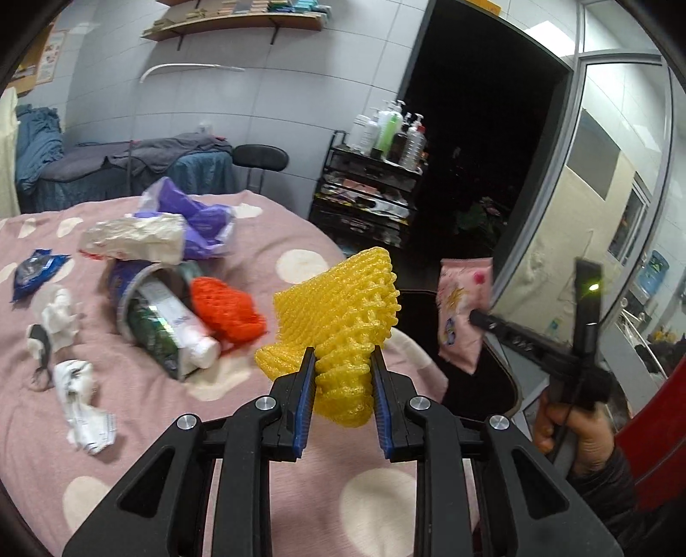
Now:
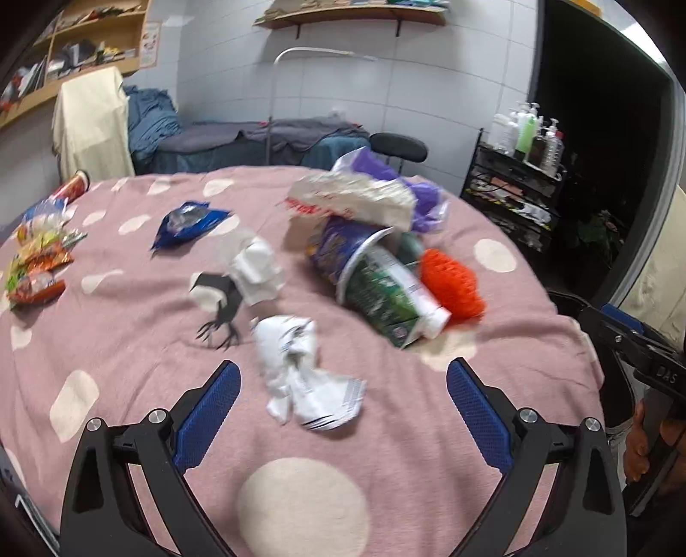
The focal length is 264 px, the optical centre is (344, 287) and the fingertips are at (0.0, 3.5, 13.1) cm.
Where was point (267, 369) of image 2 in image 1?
[61, 406]
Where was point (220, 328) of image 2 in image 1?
[43, 373]
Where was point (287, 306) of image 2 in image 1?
[79, 350]
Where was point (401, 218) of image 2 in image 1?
[167, 252]
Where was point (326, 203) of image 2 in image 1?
[104, 249]
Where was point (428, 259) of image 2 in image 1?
[195, 288]
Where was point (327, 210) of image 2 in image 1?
[107, 255]
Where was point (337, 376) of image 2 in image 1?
[98, 411]
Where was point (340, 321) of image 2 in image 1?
[119, 359]
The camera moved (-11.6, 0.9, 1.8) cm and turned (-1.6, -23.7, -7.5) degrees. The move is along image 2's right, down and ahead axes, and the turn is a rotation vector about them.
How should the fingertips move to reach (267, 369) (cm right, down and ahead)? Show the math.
Same point in image 1: (61, 406)
Lens distortion: too large to triangulate
Depth by eye: about 15.3 cm
Right of the camera: about -4.7 cm
Down from the camera: about 5.1 cm
Offset = (right, down, depth) - fingertips = (-4.7, 5.1, 15.3) - (0.0, 3.5, 13.1) = (-4.7, 1.6, 2.2) cm
Between the fingers? no
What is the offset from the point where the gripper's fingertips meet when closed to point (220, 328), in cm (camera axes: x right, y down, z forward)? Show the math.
Same point in image 1: (43, 373)
Lens distortion: too large to triangulate
Depth by eye: about 18.4 cm
Right of the camera: about -9.4 cm
Down from the camera: about 3.1 cm
Offset = (right, down, depth) - fingertips = (-9.4, 3.1, 18.4) - (0.0, 3.5, 13.1) = (-9.4, -0.4, 5.3) cm
Between the fingers? no
